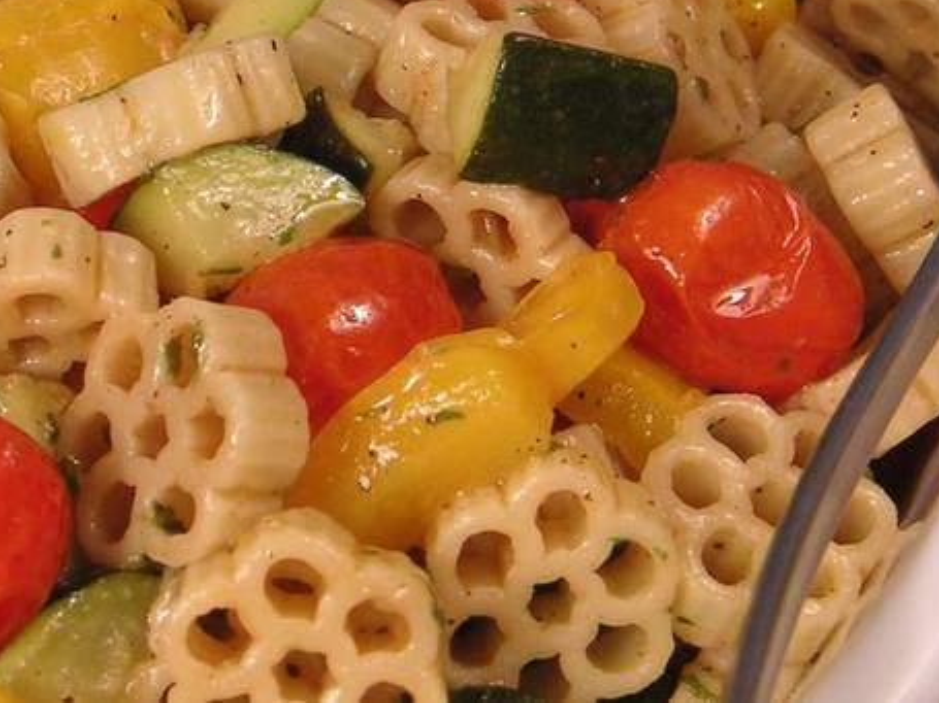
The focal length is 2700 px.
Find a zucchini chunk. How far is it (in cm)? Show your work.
Pixel: (232, 213)
Edge pixels: (112, 227), (353, 186)
Apparent size = √((353 - 112)² + (227 - 186)²) = 244 px
Real size ≈ 2.3 cm
Depth = focal length × real size / apparent size = 2700 × 2.3 / 244 = 25.5 cm
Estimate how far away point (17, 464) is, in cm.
22.7
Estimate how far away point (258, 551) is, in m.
0.217
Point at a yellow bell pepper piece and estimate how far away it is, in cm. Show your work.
Pixel: (463, 407)
Edge pixels: (322, 510), (632, 283)
Apparent size = √((632 - 322)² + (510 - 283)²) = 384 px
Real size ≈ 3.3 cm
Depth = focal length × real size / apparent size = 2700 × 3.3 / 384 = 23.2 cm
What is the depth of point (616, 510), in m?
0.227
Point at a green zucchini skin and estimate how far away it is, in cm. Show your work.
Pixel: (560, 116)
Edge pixels: (450, 110), (671, 122)
Apparent size = √((671 - 450)² + (122 - 110)²) = 221 px
Real size ≈ 2.0 cm
Depth = focal length × real size / apparent size = 2700 × 2.0 / 221 = 24.4 cm
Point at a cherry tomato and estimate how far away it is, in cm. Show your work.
Pixel: (735, 279)
Edge pixels: (636, 188), (834, 367)
Apparent size = √((834 - 636)² + (367 - 188)²) = 267 px
Real size ≈ 2.5 cm
Depth = focal length × real size / apparent size = 2700 × 2.5 / 267 = 25.3 cm
